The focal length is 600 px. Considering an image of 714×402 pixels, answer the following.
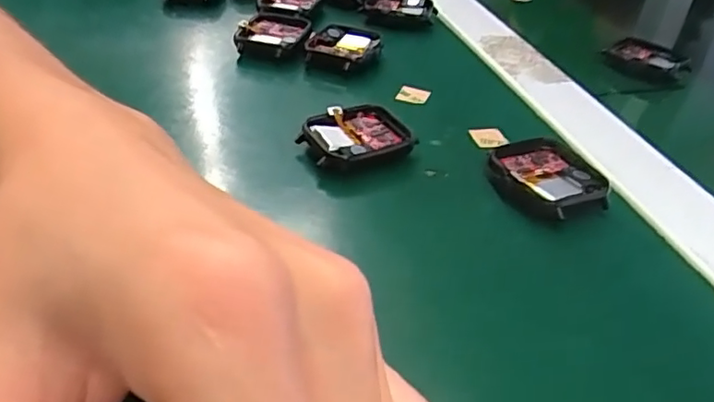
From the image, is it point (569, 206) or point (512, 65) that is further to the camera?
point (512, 65)

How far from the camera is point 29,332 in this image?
0.110 m

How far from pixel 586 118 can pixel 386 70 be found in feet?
0.358

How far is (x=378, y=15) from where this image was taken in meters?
0.390

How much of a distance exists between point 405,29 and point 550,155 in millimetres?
166

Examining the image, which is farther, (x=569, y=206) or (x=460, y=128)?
(x=460, y=128)

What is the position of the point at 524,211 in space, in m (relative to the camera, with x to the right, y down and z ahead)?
(0.067, 0.004, 0.241)

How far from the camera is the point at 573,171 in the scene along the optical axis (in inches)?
9.83

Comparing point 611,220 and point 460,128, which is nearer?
point 611,220

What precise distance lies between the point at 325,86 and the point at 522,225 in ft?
0.462

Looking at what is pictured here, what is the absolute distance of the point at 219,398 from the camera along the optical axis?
0.089 m

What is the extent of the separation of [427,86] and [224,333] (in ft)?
0.824

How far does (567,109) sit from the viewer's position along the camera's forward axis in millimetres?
322

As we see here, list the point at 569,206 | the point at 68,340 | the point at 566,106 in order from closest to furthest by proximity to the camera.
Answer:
the point at 68,340 → the point at 569,206 → the point at 566,106

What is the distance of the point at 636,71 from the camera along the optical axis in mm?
368

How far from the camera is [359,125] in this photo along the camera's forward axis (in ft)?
0.898

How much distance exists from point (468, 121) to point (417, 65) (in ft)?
0.215

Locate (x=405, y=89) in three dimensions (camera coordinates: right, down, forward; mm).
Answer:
(25, -58, 317)

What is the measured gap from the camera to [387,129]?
0.273m

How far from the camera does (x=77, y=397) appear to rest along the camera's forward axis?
0.110 m

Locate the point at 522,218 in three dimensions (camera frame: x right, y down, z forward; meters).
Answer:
(0.066, 0.007, 0.243)

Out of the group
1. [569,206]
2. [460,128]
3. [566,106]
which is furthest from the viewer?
[566,106]
